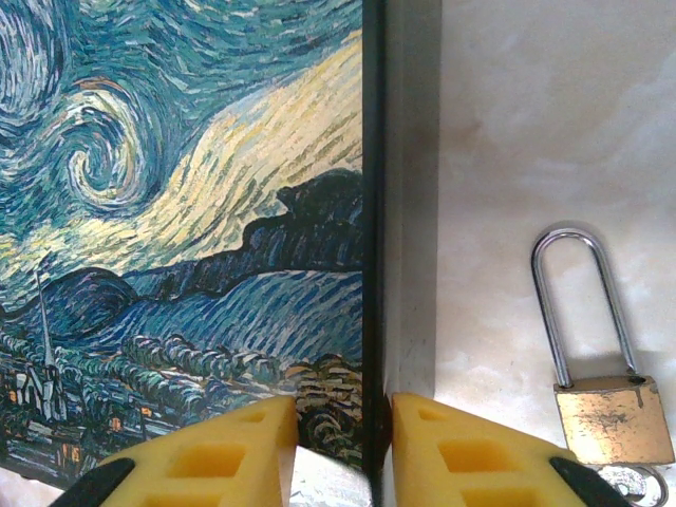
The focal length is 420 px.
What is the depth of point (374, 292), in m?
0.084
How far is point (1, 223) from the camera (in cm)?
12.6
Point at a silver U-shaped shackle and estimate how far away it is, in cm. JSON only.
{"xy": [550, 235], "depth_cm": 14.7}
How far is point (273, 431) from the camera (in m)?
0.073
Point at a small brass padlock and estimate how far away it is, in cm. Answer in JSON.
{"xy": [614, 421], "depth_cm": 13.4}
